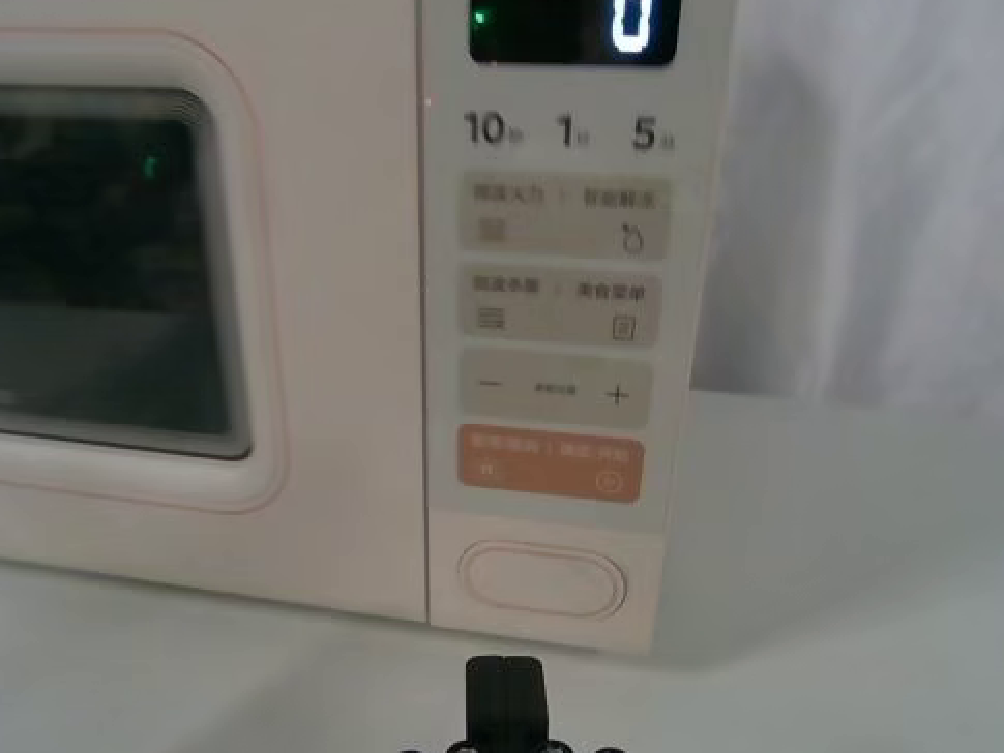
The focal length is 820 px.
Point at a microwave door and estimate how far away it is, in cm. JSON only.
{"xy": [112, 269], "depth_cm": 26.9}
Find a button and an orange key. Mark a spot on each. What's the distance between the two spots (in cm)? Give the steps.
Button: pixel (543, 580), depth ≈ 28.1 cm
Orange key: pixel (551, 464), depth ≈ 26.0 cm
Offset in the image plane ≈ 4.2 cm
Depth offset = 28.1 - 26.0 = 2.1 cm
Straight-line distance = √(offset in the image plane² + depth offset²) = √(4.2² + 2.1²) = 4.7 cm
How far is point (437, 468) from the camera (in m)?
0.269
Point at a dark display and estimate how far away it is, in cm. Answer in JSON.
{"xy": [574, 15], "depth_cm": 20.3}
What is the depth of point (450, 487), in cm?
27.1
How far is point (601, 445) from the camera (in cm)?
25.3
